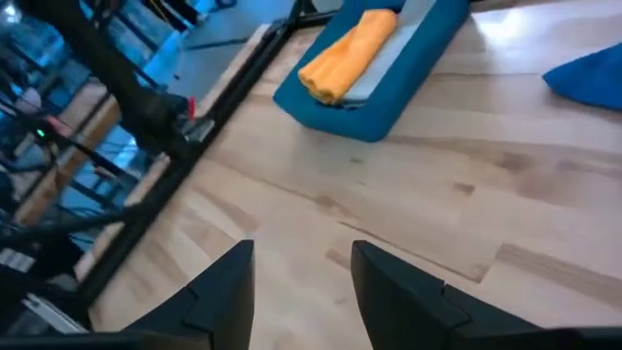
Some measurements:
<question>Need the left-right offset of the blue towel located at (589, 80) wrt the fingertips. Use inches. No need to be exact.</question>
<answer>Right by 11 inches</answer>
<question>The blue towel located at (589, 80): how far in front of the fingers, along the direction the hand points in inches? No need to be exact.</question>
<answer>9 inches</answer>
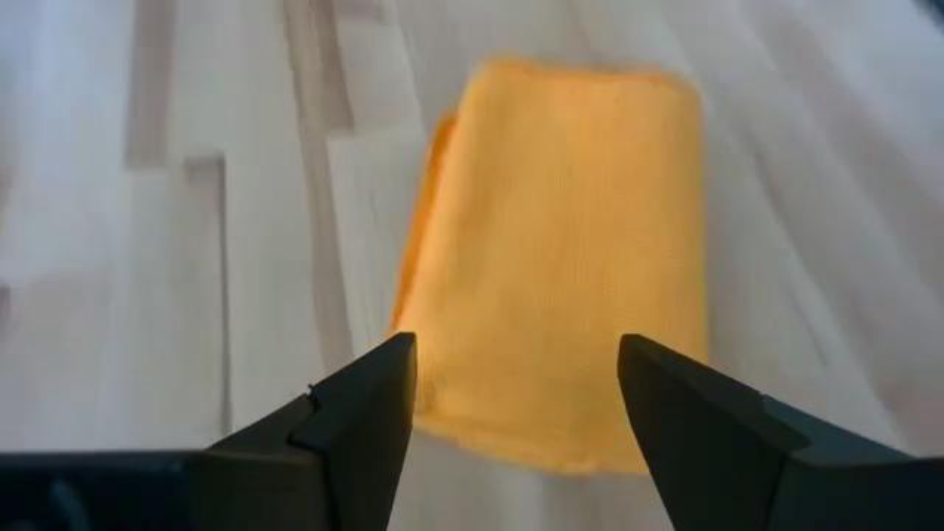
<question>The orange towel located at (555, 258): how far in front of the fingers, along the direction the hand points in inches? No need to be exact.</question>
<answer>2 inches</answer>
